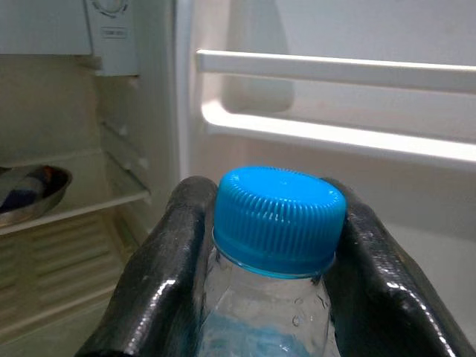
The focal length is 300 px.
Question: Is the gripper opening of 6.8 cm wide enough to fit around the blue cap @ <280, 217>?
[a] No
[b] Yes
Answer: [b] Yes

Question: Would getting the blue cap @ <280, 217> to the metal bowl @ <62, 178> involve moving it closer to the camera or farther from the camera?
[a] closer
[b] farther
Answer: [b] farther

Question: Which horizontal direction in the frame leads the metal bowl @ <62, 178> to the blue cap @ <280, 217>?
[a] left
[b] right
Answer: [b] right

